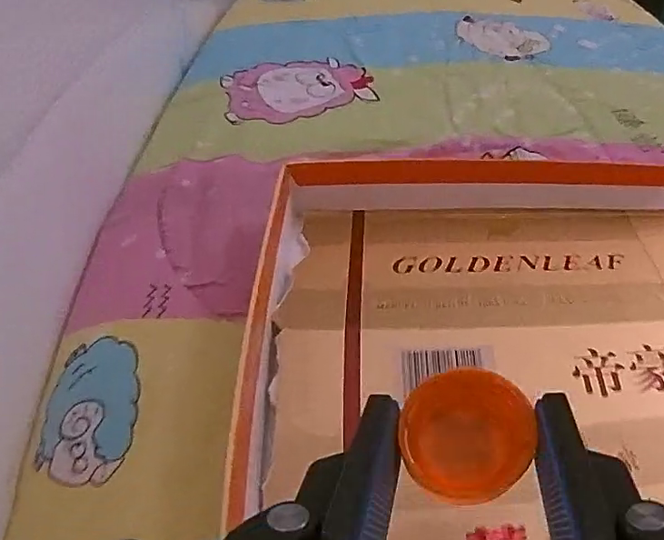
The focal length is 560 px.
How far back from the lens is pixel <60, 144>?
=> About 11.1 inches.
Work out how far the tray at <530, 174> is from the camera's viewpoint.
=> About 10.6 inches.
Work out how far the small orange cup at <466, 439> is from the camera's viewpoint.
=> About 4.4 inches.
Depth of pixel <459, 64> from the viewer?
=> About 16.7 inches.
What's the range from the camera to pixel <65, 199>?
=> About 11.3 inches.
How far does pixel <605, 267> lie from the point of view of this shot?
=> About 9.8 inches.
